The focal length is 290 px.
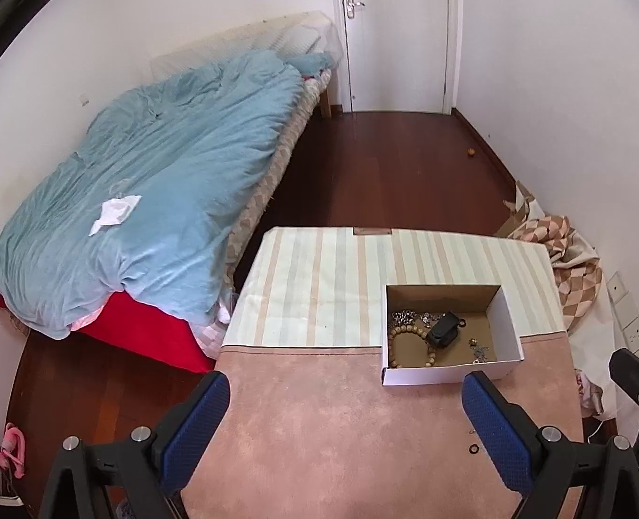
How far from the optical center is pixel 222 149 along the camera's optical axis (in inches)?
24.76

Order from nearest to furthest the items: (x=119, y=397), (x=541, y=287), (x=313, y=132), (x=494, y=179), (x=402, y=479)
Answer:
(x=402, y=479) → (x=541, y=287) → (x=119, y=397) → (x=494, y=179) → (x=313, y=132)

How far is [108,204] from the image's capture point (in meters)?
0.48

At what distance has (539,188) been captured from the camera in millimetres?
1026

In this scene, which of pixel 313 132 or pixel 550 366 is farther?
pixel 313 132

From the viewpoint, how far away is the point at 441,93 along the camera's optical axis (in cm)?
200.7

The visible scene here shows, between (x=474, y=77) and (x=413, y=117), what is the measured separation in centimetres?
64.8

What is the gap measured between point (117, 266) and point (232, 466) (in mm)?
368

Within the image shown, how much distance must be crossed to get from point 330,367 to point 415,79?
2.41 metres

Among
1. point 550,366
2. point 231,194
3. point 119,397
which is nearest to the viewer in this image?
point 550,366

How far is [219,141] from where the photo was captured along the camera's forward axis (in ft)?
2.19

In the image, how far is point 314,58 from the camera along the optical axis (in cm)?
159.7

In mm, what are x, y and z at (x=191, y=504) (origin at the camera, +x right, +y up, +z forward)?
(-188, -324, 257)

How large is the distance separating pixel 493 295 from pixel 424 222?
0.90 meters

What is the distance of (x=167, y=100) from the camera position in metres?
1.51

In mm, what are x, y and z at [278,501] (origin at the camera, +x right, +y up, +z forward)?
(-59, -297, 262)

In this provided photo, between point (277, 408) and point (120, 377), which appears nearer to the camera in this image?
point (277, 408)

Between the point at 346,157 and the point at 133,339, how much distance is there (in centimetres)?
148.9

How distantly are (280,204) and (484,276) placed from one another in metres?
1.14

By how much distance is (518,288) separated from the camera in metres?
0.42

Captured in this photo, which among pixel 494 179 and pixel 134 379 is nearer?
pixel 134 379

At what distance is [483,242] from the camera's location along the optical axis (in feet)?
1.65

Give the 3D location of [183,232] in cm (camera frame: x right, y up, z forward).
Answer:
(-23.1, 4.9, 45.0)
